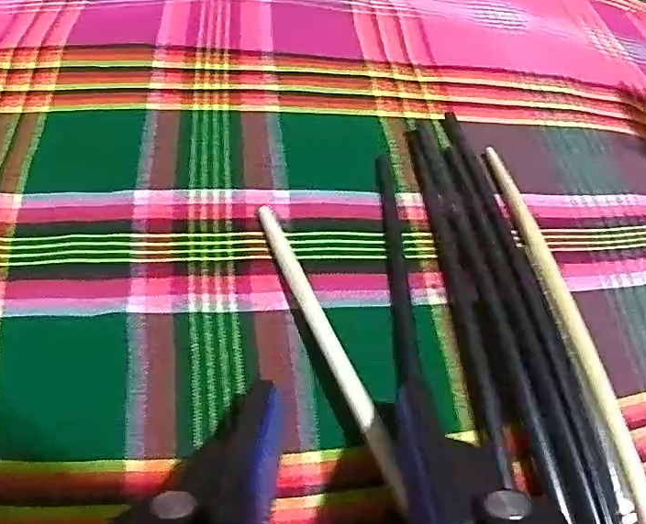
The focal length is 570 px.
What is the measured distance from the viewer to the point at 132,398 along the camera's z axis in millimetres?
124

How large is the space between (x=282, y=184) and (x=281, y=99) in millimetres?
40

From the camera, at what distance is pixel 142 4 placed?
0.680ft

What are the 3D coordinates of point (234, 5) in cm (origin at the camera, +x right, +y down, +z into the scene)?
(-3.8, -10.7, 21.7)

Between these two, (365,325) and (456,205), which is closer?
(365,325)

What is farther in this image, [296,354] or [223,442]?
[296,354]

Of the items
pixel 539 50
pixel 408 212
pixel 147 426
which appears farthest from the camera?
pixel 539 50

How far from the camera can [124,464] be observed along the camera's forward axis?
11.5cm

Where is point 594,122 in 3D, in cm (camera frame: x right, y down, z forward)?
(11.8, -6.1, 22.0)

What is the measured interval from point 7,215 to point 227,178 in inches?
2.61

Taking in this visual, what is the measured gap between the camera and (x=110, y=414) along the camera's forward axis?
120 mm

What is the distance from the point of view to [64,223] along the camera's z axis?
0.14 metres

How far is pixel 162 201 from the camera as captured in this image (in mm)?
155

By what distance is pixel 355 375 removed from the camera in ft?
0.45

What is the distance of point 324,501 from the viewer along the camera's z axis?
0.12m

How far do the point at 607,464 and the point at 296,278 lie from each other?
10.0 centimetres

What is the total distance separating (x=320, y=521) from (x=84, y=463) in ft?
0.18

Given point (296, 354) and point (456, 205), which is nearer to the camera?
point (296, 354)

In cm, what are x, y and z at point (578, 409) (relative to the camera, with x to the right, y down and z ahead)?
(7.0, 4.1, 14.1)

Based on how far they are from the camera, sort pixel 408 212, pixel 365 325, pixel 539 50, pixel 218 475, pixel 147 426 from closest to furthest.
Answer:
pixel 218 475
pixel 147 426
pixel 365 325
pixel 408 212
pixel 539 50

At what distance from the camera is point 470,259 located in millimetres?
163

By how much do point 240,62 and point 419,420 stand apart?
5.81 inches

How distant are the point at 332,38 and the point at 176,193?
0.10m
